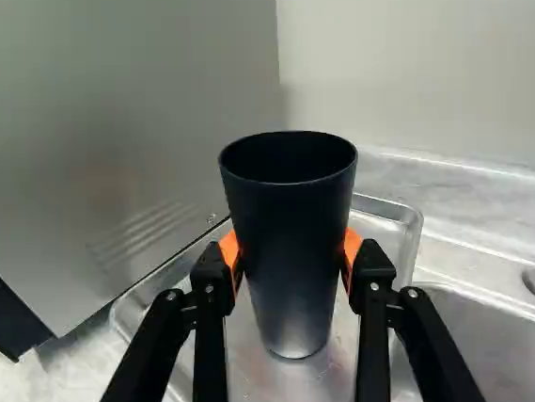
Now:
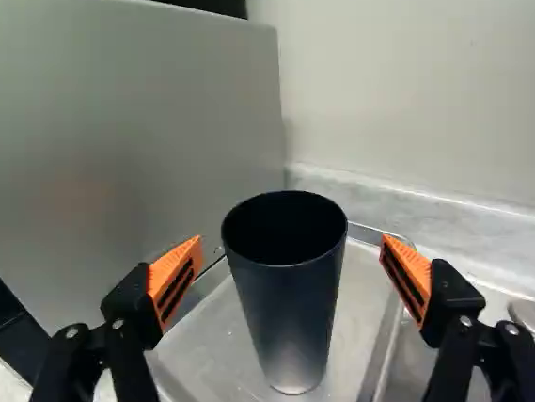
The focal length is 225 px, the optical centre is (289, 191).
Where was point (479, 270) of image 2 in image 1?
[491, 240]
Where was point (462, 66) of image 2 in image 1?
[478, 13]
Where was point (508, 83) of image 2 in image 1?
[528, 31]
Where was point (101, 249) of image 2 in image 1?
[75, 203]
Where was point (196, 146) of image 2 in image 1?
[184, 96]
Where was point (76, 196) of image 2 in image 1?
[41, 136]
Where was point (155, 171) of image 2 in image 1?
[136, 119]
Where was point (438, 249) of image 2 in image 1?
[447, 219]
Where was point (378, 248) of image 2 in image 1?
[382, 219]
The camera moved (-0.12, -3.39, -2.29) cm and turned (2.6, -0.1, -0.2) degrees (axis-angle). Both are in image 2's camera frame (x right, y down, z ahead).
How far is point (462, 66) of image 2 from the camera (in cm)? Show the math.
In image 1: (478, 13)
Lens distortion: too large to triangulate
Depth ≈ 28.0 cm
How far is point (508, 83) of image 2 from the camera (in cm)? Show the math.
In image 1: (528, 31)
Lens distortion: too large to triangulate
Depth ≈ 26.3 cm
